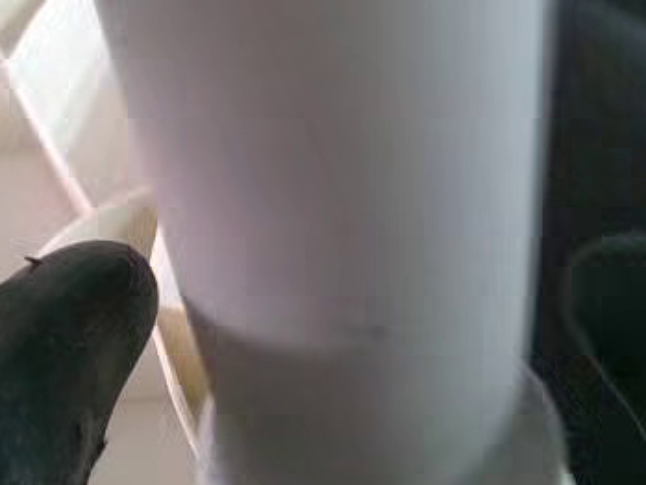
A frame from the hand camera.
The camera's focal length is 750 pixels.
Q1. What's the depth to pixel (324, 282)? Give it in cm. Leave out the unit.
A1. 6.8

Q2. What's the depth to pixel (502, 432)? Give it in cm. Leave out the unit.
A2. 8.8

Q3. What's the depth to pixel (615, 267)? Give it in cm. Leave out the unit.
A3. 8.6

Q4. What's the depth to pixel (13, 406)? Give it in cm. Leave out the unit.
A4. 6.7

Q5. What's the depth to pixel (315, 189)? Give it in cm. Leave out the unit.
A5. 6.3

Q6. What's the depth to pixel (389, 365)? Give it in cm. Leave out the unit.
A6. 7.5

